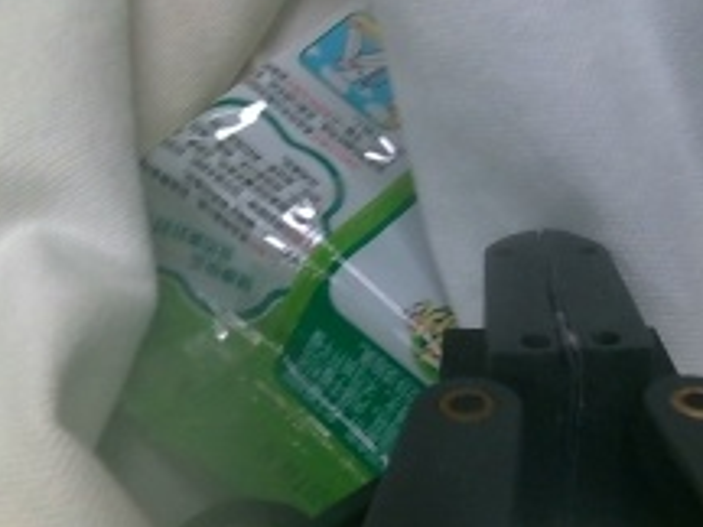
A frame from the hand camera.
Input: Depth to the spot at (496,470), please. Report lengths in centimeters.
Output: Around 6.0 centimeters
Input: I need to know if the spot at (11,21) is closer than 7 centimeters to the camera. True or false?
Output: False
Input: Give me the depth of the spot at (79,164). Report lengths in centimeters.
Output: Around 12.9 centimeters
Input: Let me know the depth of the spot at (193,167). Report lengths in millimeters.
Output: Around 144 millimeters
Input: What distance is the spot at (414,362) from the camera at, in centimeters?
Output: Around 12.1 centimeters
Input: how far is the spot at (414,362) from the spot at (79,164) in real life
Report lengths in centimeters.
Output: Around 6.6 centimeters
